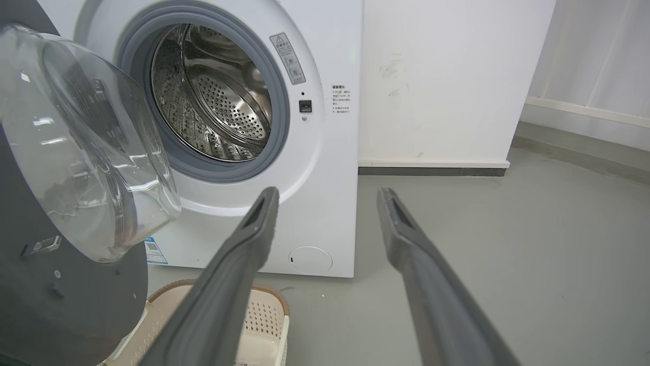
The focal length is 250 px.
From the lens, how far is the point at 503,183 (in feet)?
3.478

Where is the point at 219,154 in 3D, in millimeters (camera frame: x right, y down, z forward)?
(-301, -75, 731)

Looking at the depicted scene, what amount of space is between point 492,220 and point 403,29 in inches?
29.04

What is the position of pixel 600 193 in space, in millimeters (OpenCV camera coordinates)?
(1127, 55, 962)

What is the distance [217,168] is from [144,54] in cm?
25.4

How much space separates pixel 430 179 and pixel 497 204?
0.272 meters

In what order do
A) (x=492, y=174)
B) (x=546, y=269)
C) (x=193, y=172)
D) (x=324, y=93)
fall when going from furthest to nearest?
(x=492, y=174) > (x=546, y=269) > (x=193, y=172) > (x=324, y=93)

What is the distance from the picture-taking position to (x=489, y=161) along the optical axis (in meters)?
1.080

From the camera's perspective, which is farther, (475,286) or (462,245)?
(462,245)

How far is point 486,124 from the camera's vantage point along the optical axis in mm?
1002

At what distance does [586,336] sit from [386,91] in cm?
89.9

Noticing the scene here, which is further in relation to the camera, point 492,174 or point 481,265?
point 492,174

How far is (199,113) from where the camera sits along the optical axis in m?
0.816

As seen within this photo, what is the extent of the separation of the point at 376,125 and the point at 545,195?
73.5 centimetres

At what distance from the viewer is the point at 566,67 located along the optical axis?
4.011 ft

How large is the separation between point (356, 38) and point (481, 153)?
94.2cm

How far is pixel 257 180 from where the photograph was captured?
21.61 inches

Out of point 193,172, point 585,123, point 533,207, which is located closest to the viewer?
point 193,172

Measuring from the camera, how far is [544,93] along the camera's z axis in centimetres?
133.8

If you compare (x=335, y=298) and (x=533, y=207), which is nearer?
(x=335, y=298)

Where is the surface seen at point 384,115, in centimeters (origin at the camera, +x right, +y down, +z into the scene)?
(25.0, -26.2, 101.9)

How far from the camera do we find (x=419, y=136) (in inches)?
41.37

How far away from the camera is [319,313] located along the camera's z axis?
2.033 feet
